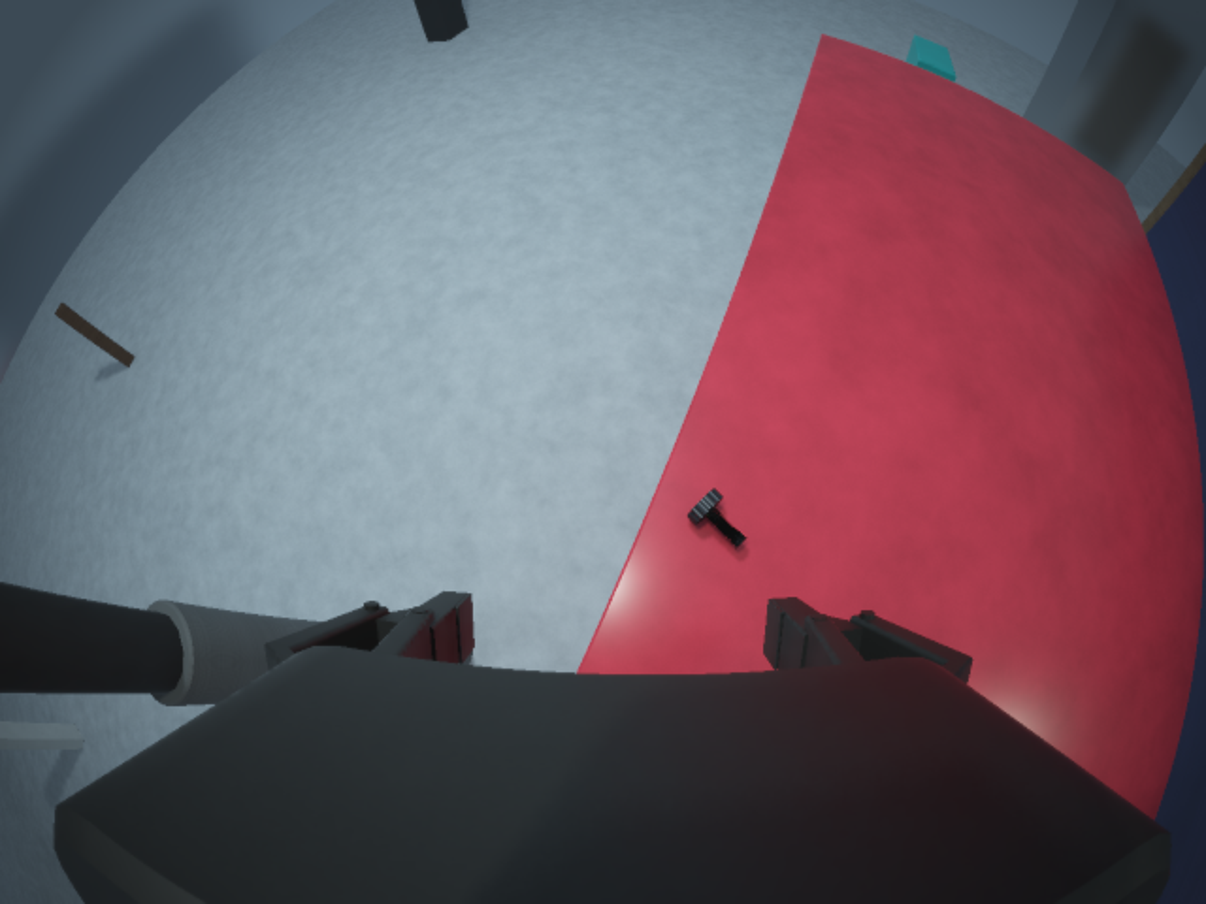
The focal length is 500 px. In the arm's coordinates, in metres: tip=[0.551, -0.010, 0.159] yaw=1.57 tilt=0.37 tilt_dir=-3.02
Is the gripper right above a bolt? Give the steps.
Bolt: at (715, 516)
Spot straight below the gripper: (630, 627)
Error right in the picture ≈ 0.049 m
Error up in the picture ≈ 0.064 m
Picture right, in the arm's axes = (cos(yaw), sin(yaw)) = (cos(1.57), sin(1.57)) = (0.001, 1.000)
Picture up, in the arm's axes = (-sin(yaw), cos(yaw)) = (-1.000, 0.001)
Move = error right · picture right + error up · picture up = 0.049 · (0.001, 1.000) + 0.064 · (-1.000, 0.001) = (-0.064, 0.049) m
Goal = tip + move = (0.551, -0.010) + (-0.064, 0.049) = (0.487, 0.039) m
Length of the move = √((-0.064)² + 0.049²) = 0.081 m
Lined up (within 0.02 m)? 0.081 ≥ 0.02, so no
